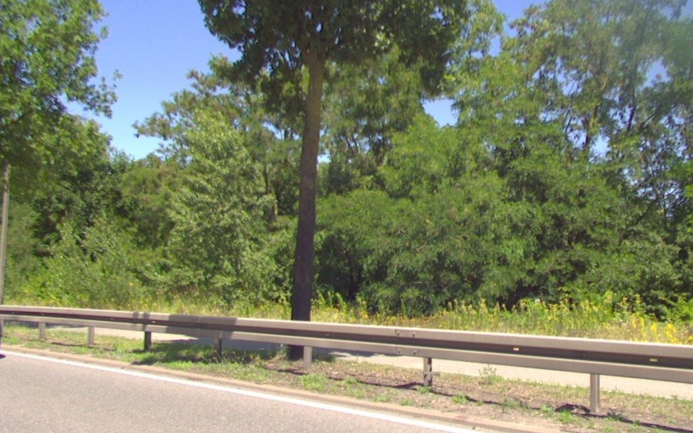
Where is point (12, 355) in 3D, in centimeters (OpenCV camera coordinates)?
(-533, 218, 1082)

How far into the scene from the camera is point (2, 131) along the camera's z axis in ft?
58.8

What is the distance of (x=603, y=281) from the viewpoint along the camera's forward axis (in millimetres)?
18279

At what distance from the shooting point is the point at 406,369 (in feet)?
30.3

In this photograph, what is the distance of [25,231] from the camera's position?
38.1m

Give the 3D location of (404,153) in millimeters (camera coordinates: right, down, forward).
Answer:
(1799, -1863, 20195)

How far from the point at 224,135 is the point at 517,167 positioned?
9.86 metres

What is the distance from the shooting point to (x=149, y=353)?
11.4 m

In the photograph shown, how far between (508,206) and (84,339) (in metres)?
11.9

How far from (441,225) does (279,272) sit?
8.14 metres

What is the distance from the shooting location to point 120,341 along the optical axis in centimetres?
1419

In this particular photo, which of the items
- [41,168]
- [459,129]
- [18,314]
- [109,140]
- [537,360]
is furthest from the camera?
[459,129]

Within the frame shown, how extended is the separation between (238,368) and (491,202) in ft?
37.3

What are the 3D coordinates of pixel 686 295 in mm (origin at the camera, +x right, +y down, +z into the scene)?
(8974, 2020, 16699)

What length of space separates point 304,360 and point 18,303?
516cm

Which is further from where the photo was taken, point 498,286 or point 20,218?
point 20,218

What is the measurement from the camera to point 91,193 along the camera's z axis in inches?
1704

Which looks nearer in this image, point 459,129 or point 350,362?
point 350,362

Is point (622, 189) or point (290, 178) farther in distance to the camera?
point (290, 178)

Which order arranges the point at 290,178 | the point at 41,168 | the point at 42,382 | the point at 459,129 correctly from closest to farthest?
the point at 42,382 → the point at 41,168 → the point at 459,129 → the point at 290,178

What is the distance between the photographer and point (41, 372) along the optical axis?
34.4 ft

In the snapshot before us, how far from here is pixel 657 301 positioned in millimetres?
17075

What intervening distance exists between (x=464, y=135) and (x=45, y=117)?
11.8m
